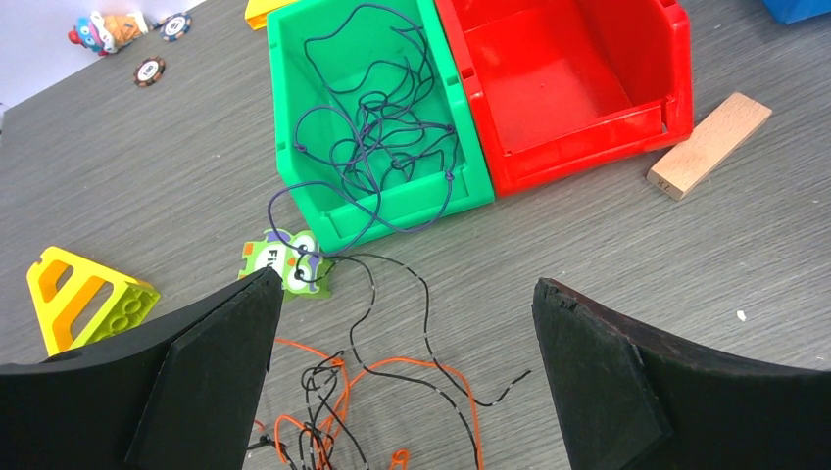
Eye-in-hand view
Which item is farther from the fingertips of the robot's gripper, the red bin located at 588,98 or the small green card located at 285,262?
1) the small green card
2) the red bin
2)
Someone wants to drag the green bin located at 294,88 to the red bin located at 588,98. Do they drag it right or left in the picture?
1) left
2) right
2)
